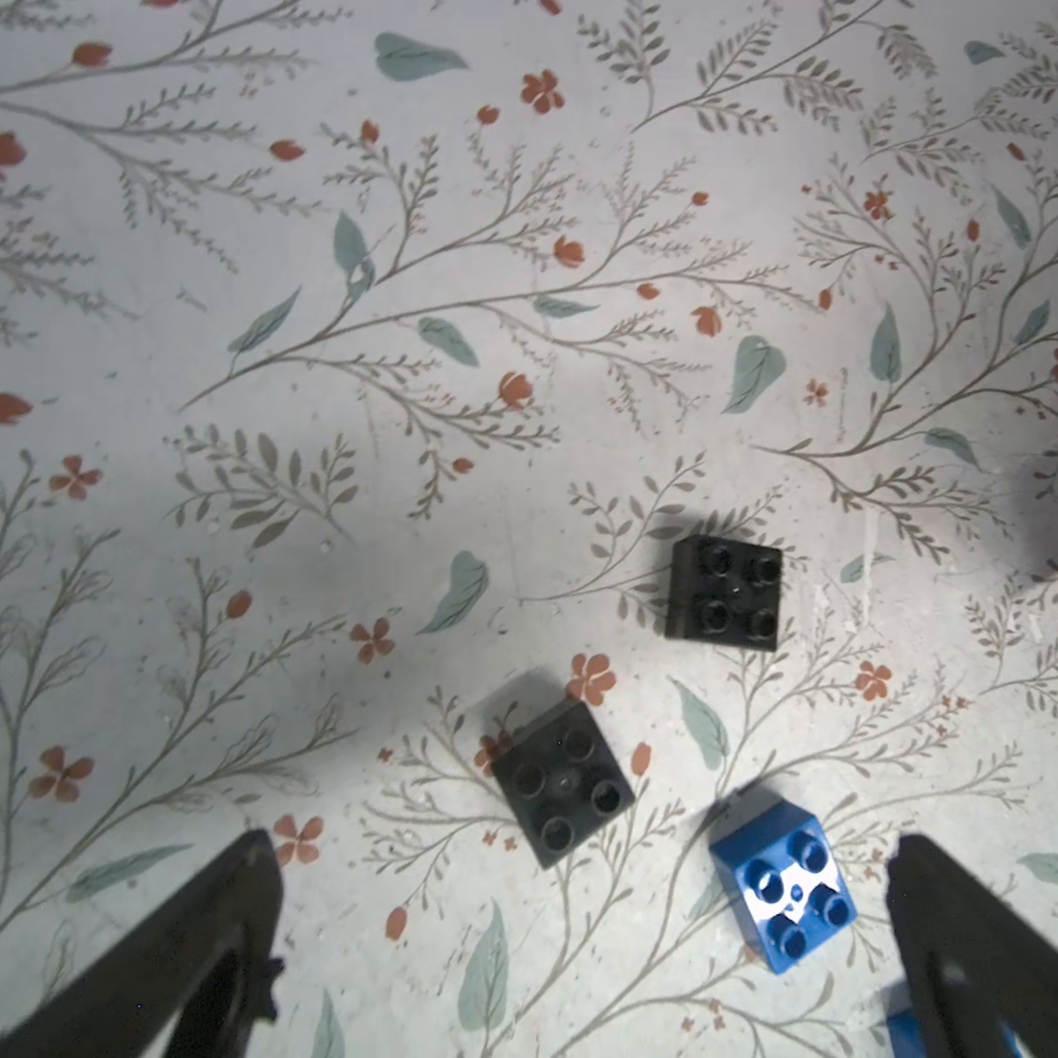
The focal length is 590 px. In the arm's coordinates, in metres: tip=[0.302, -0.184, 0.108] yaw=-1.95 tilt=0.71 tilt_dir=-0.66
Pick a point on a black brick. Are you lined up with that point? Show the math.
Black brick: pixel (559, 795)
Spot straight below the gripper: (542, 780)
Gap right in the image ≈ 0.005 m
Gap up in the image ≈ -0.004 m
Image right, in the arm's axes = (cos(yaw), sin(yaw)) = (cos(-1.95), sin(-1.95)) = (-0.370, -0.929)
Image up, in the arm's axes = (-sin(yaw), cos(yaw)) = (0.929, -0.370)
Move = gap right × image right + gap up × image up = 0.005 × (-0.370, -0.929) + (-0.004) × (0.929, -0.370) = (-0.006, -0.003) m
Target = tip + move = (0.302, -0.184) + (-0.006, -0.003) = (0.296, -0.187) m
Distance to move = √((-0.006)² + (-0.003)²) = 0.007 m
Lined up (within 0.02 m)? 0.007 < 0.02, so yes
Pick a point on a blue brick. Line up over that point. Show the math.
Blue brick: pixel (784, 883)
Spot straight below the gripper: (542, 780)
Gap right in the image ≈ 0.072 m
Gap up in the image ≈ -0.029 m
Image right, in the arm's axes = (cos(yaw), sin(yaw)) = (cos(-1.95), sin(-1.95)) = (-0.370, -0.929)
Image up, in the arm's axes = (-sin(yaw), cos(yaw)) = (0.929, -0.370)
Move = gap right × image right + gap up × image up = 0.072 × (-0.370, -0.929) + (-0.029) × (0.929, -0.370) = (-0.054, -0.056) m
Target = tip + move = (0.302, -0.184) + (-0.054, -0.056) = (0.248, -0.240) m
Distance to move = √((-0.054)² + (-0.056)²) = 0.078 m
Already lined up (within 0.02 m)? 0.078 ≥ 0.02, so no
